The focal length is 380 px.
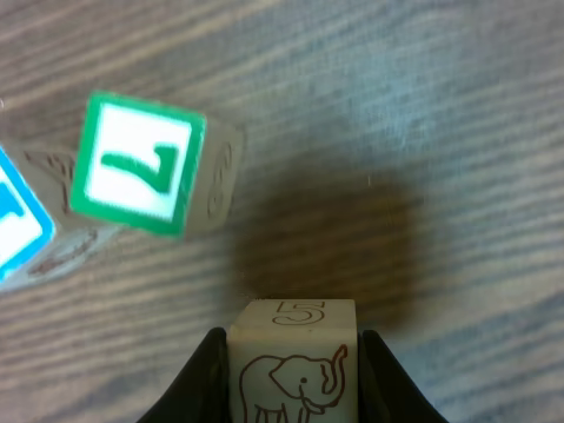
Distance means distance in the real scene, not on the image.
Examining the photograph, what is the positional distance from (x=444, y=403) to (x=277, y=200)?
0.255ft

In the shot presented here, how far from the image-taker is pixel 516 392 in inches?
4.13

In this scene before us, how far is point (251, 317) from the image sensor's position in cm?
9.3

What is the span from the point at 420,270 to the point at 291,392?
5.3cm

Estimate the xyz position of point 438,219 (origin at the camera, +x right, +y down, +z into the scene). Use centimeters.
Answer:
(4.5, 0.2, 10.7)

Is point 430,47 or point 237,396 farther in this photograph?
point 430,47

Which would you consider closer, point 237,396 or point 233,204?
point 237,396

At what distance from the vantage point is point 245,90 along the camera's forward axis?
116 millimetres

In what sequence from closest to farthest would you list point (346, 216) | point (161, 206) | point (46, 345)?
point (161, 206) → point (346, 216) → point (46, 345)

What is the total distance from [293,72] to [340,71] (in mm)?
14

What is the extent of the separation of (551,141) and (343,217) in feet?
0.201

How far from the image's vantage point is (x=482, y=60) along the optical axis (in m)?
0.102

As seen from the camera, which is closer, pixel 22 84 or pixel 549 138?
pixel 549 138

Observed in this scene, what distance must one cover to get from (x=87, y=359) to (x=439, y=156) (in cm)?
13.0

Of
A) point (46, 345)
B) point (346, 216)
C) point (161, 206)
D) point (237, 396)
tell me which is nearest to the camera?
point (237, 396)

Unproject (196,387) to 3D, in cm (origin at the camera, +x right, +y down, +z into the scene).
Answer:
(-1.5, 3.0, 6.6)

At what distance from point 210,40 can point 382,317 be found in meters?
0.098

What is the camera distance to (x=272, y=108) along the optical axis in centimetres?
11.5

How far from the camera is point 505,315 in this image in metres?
0.105

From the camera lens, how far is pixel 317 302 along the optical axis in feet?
0.362

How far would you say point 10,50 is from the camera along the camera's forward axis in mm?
131

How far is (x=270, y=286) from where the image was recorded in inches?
4.63

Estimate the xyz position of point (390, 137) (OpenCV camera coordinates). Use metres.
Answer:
(0.031, -0.021, 0.108)
